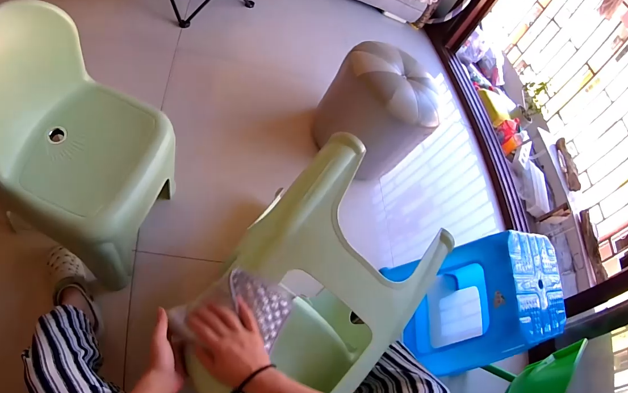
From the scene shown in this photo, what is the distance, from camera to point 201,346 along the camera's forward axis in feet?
1.442

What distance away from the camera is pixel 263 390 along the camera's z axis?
398mm

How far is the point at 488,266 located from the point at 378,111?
49.9cm

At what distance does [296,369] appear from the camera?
61.3cm

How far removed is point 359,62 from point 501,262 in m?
0.679

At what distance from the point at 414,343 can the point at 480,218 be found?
2113 mm

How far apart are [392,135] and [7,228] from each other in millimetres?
1101

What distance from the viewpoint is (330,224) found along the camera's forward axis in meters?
0.599

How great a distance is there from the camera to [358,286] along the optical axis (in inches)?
22.61

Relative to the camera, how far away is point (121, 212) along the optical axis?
55.0 centimetres

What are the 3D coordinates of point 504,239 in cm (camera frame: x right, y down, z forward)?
(45.5, 10.7, 73.7)

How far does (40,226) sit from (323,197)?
1.797 feet

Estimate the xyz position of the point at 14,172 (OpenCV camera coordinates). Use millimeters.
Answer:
(-552, -32, 470)

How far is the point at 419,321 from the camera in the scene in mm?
885

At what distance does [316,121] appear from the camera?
115.7cm

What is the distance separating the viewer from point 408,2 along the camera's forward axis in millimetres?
1842

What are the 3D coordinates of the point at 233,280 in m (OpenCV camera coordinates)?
(-0.120, 0.130, 0.515)
